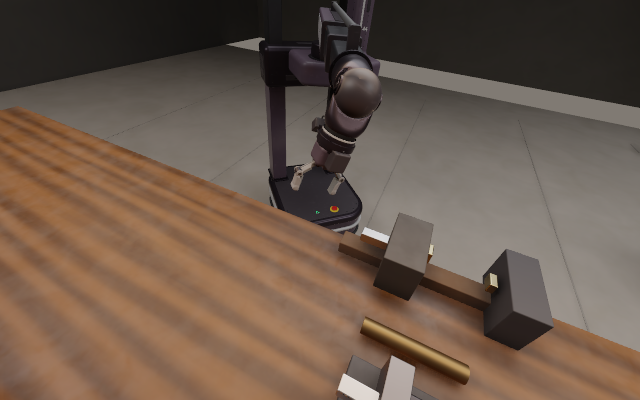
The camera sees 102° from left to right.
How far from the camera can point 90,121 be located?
2.52 metres

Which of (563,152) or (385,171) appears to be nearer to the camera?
(385,171)

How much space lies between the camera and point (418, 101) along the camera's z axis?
3669mm

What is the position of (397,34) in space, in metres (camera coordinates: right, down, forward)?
(1.520, -3.247, 5.078)

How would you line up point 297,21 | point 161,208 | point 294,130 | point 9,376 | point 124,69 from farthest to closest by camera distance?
point 297,21 > point 124,69 > point 294,130 > point 161,208 > point 9,376

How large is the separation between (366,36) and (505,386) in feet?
4.00

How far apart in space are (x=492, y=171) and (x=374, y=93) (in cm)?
250.0

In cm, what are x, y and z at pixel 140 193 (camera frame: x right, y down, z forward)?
(-41.8, -1.5, 60.3)

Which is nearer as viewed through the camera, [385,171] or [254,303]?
[254,303]

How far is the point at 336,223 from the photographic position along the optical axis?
1.39 meters

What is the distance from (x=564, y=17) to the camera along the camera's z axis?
4.03 metres

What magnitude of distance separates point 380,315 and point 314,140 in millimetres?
2287

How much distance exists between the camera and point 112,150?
727 millimetres

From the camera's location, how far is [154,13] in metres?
4.02

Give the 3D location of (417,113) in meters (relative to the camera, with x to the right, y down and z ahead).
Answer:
(1.251, -1.109, 3.320)

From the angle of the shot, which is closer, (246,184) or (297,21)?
(246,184)

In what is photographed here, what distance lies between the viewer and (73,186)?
0.60 metres

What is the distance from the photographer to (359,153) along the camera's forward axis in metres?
2.44

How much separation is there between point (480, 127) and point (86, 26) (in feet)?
16.88

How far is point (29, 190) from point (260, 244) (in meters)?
0.55

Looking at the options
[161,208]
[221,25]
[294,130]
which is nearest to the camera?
[161,208]

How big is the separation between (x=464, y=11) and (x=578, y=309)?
5.07 m

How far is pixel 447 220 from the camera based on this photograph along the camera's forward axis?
71.94 inches
